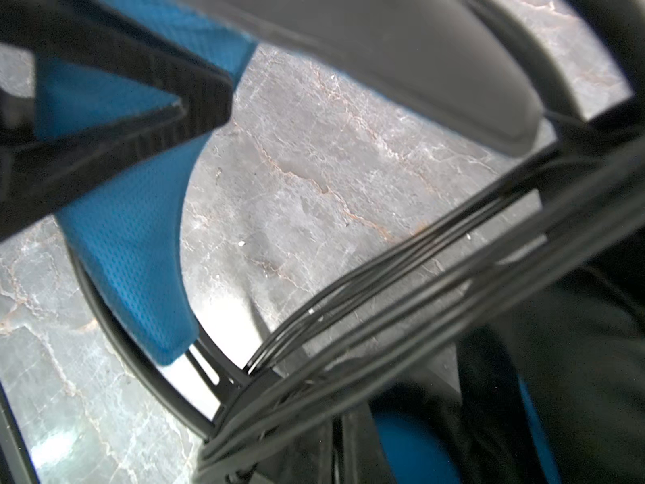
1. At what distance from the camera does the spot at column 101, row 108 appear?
7.8cm
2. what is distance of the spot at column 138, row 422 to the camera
17.0cm
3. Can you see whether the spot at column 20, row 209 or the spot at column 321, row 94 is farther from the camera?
the spot at column 321, row 94
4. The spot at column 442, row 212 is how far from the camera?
16.7cm
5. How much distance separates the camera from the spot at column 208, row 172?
19.1cm
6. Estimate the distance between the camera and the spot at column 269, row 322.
17.0cm
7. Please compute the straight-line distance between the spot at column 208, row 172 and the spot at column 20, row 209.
12.4cm
